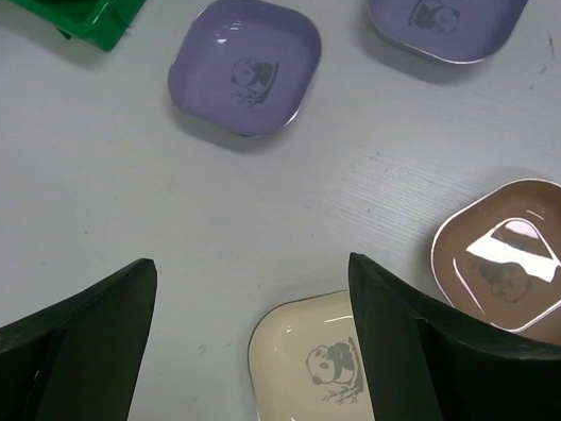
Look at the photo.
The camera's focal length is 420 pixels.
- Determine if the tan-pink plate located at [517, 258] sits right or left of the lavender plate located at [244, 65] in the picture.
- Right
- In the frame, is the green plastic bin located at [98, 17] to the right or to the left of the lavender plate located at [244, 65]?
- Left
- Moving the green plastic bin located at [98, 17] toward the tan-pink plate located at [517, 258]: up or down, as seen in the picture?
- Down
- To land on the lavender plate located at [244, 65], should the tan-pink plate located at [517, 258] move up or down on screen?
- Up
